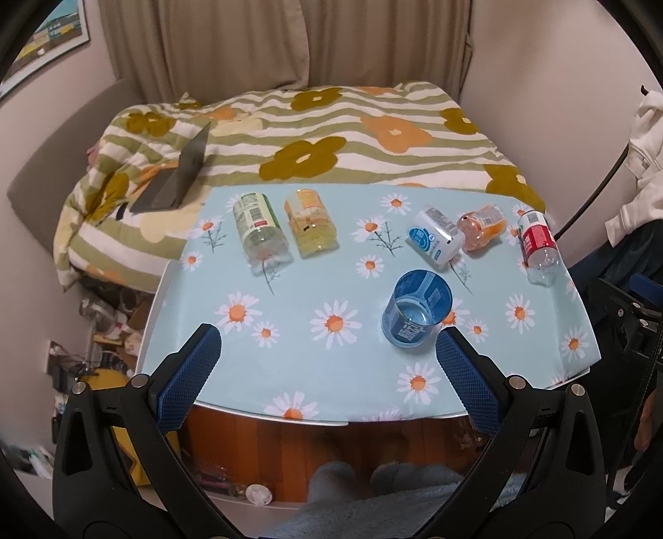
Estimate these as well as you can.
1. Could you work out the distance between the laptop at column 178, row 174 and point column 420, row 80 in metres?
1.562
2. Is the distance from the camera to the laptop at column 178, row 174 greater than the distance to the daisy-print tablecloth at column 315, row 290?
yes
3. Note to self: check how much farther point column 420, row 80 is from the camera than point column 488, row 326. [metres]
1.033
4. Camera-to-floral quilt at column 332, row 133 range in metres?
0.873
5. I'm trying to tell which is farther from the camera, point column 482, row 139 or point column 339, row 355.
point column 482, row 139
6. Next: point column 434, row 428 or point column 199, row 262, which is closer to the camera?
point column 199, row 262
